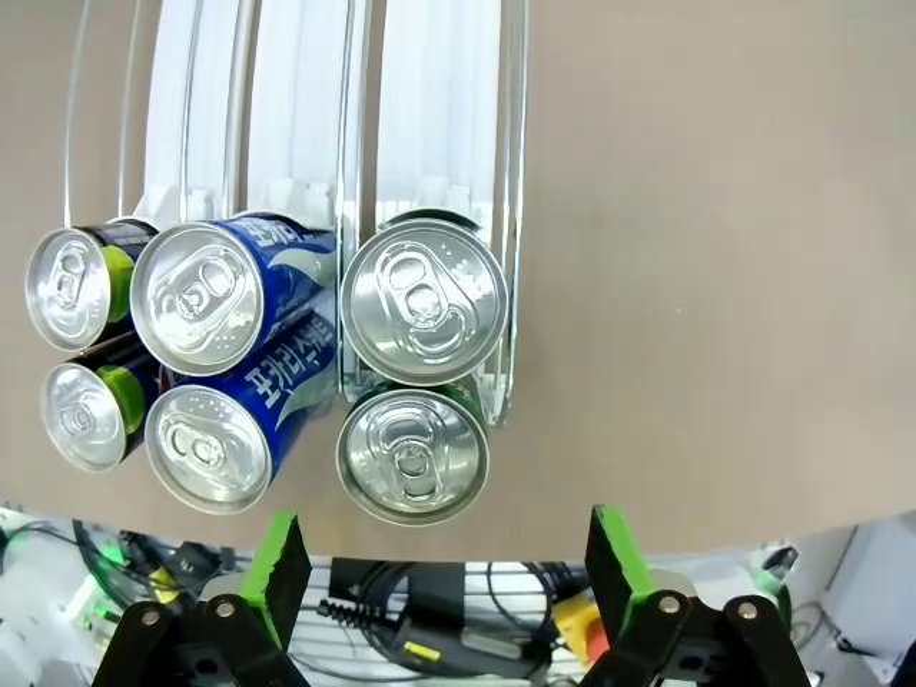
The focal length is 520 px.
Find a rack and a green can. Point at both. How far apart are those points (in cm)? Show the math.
Rack: at (284, 122), depth ≈ 26.2 cm
Green can: at (411, 444), depth ≈ 16.7 cm
Difference in the image plane ≈ 18.0 cm
Depth difference = 26.2 - 16.7 = 9.5 cm
Distance = sqrt(difference in the image plane^2 + depth difference^2) = sqrt(18.0^2 + 9.5^2) = 20.4 cm
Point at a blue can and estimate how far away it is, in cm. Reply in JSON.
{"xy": [218, 286], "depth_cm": 15.4}
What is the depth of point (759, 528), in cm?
35.1
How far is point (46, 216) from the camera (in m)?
0.275
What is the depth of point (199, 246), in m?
0.153
